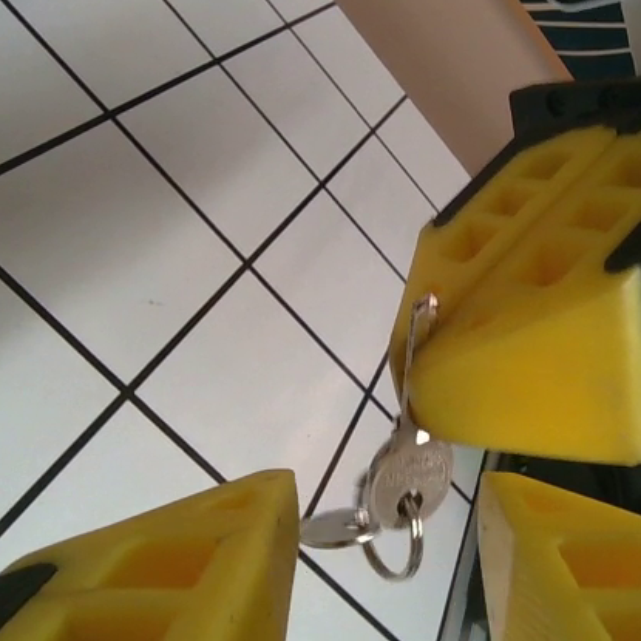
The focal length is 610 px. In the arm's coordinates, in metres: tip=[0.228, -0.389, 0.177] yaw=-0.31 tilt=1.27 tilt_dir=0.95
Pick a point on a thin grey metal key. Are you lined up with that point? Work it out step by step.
Thin grey metal key: at (413, 473)
Going straight down, the gripper lands at: (5, 629)
Offset right in the image ~ 0.009 m
Offset up in the image ~ 0.007 m
Image right, in the arm's axes = (cos(yaw), sin(yaw)) = (cos(-0.31), sin(-0.31)) = (0.952, -0.305)
Image up, in the arm's axes = (-sin(yaw), cos(yaw)) = (0.305, 0.952)
Move = offset right * image right + offset up * image up = 0.009 * (0.952, -0.305) + 0.007 * (0.305, 0.952) = (0.011, 0.004) m
Target = tip + move = (0.228, -0.389) + (0.011, 0.004) = (0.239, -0.385) m
Length of the move = sqrt(0.011**2 + 0.004**2) = 0.012 m
Lined up (within 0.02 m)? 0.012 < 0.02, so yes
